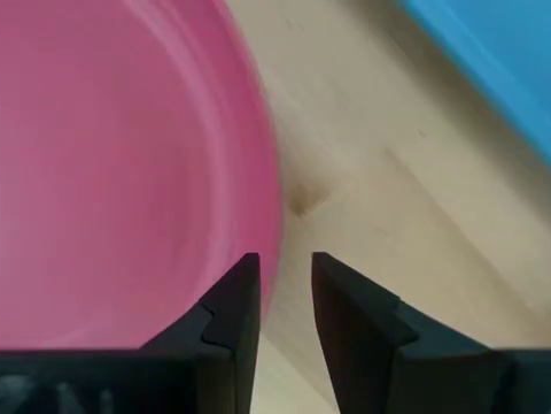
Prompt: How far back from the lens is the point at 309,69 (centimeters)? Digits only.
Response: 14.6

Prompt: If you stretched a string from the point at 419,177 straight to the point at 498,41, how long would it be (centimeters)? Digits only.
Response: 5.5

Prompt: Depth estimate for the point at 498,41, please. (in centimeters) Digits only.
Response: 13.8

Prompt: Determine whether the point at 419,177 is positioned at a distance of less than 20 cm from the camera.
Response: Yes.

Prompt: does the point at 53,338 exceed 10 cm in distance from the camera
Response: Yes.

